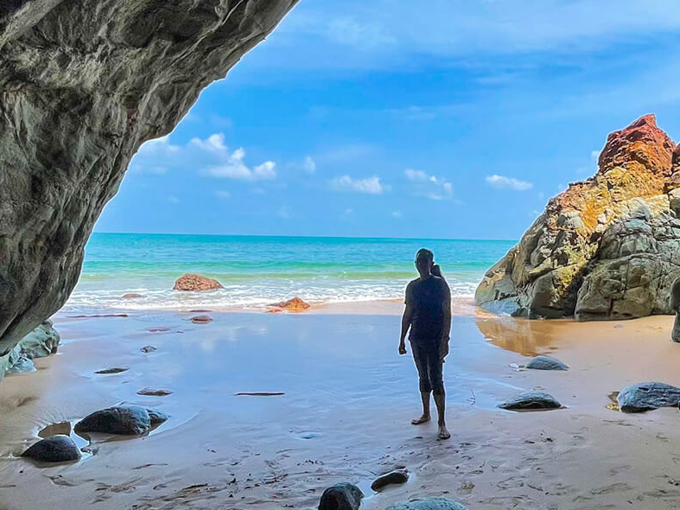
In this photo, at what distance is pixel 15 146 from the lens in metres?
5.67

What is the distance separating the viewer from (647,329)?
11674 millimetres

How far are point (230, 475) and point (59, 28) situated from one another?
3459 mm

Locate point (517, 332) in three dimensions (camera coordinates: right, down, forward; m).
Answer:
(3.59, 1.55, 12.53)

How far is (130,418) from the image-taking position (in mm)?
6451

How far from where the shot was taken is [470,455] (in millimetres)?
5139

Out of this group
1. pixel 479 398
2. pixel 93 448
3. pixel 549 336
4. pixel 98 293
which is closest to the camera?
pixel 93 448

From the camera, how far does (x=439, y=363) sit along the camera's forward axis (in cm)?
632

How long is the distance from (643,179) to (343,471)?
14925mm

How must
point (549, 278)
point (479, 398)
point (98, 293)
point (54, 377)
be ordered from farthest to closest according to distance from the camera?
point (98, 293)
point (549, 278)
point (54, 377)
point (479, 398)

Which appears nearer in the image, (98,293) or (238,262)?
(98,293)

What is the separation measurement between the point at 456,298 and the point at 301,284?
8720 mm

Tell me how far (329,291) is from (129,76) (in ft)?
58.9

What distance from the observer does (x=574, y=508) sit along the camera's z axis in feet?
12.8

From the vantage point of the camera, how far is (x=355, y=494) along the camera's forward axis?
4241 millimetres

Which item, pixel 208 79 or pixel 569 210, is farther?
pixel 569 210

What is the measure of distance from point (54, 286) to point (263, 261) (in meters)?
39.5

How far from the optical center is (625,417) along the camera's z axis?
5.93 meters

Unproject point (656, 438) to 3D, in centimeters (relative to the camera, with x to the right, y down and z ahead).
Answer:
(269, 156, 514)

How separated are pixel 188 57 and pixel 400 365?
16.6 ft

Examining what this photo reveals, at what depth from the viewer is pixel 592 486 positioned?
421 cm

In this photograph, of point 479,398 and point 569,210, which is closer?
point 479,398

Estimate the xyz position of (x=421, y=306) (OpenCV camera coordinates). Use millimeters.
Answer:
(873, 526, 6594)
